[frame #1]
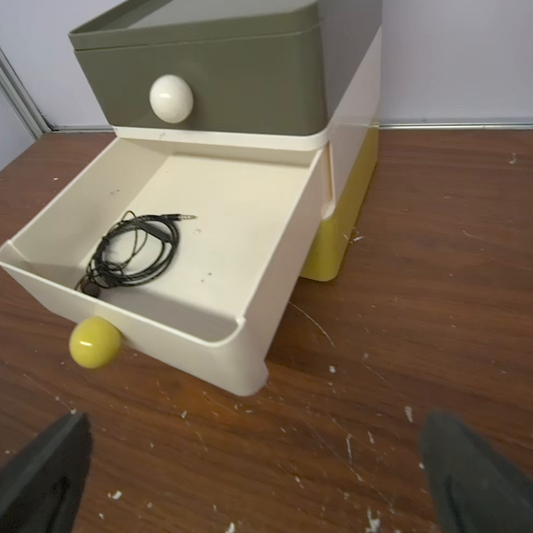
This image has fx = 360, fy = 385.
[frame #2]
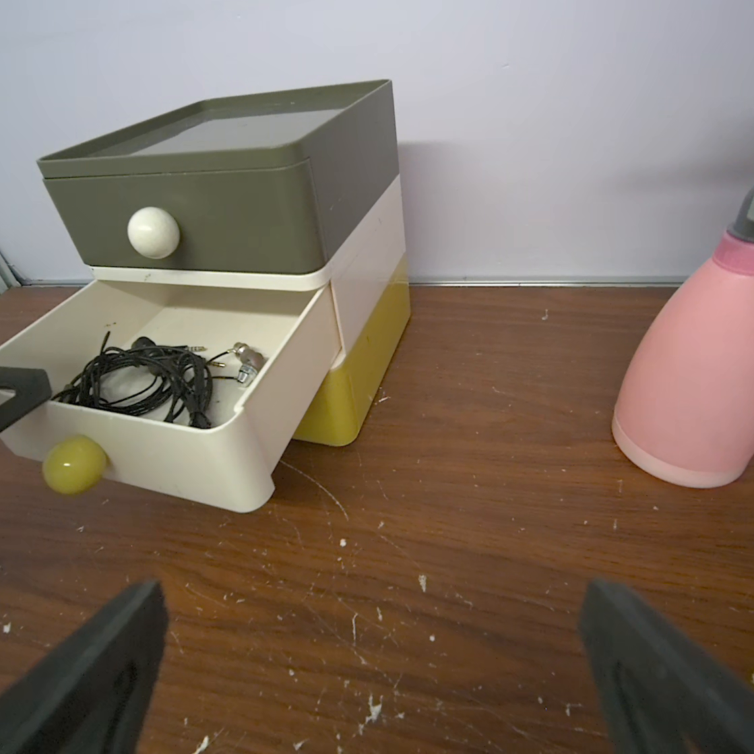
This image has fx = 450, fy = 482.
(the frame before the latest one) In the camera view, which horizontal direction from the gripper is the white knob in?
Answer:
left
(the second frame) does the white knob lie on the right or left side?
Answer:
left
